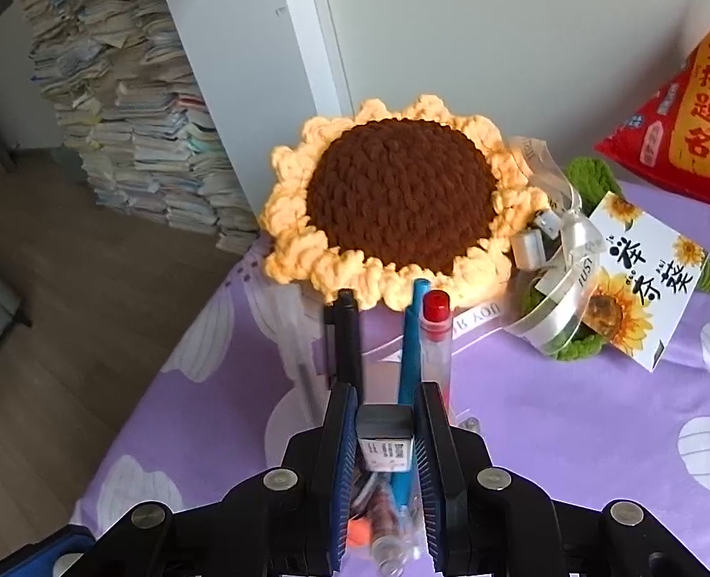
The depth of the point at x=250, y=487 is 77 millimetres.
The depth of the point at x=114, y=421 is 889 millimetres.
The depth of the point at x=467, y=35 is 472 millimetres.
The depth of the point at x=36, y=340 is 1115 millimetres.
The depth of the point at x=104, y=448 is 844 millimetres.
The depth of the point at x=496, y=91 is 516 millimetres.
